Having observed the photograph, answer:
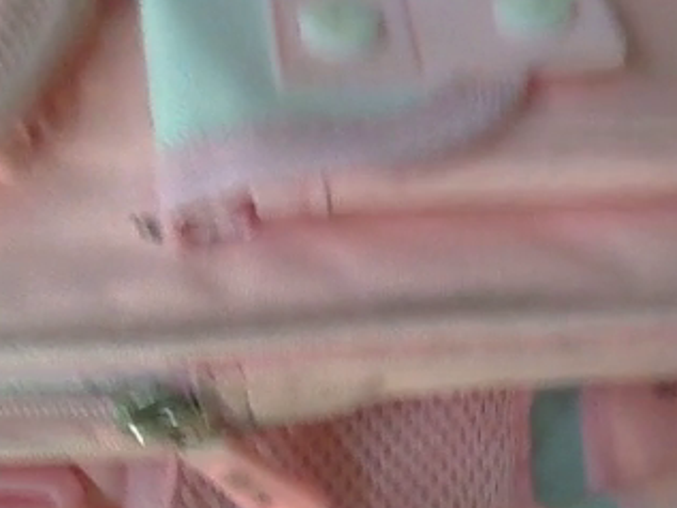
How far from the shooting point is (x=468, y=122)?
0.137 m

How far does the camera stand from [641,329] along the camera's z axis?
5.37 inches

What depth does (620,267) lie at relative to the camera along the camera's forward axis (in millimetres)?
136

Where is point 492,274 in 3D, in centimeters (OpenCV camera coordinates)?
(2.5, 0.3, 13.5)

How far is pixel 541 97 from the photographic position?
14.1 centimetres

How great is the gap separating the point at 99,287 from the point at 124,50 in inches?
1.71

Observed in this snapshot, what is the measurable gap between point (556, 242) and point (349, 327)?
3.7cm

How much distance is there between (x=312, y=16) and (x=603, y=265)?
0.065 meters

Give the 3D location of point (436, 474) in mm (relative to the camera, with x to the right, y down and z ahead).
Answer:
(17, 38, 143)

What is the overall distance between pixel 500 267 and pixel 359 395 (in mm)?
32

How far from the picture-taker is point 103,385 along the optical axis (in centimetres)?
13.4

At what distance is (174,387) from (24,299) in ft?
0.090

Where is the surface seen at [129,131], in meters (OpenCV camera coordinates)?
(-0.035, -0.020, 0.142)

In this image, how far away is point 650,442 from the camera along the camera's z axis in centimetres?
14.6

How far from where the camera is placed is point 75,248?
0.445 ft

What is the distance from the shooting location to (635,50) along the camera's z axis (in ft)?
0.480

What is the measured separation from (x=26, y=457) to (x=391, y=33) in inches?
3.73

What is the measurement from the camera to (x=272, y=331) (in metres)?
0.130
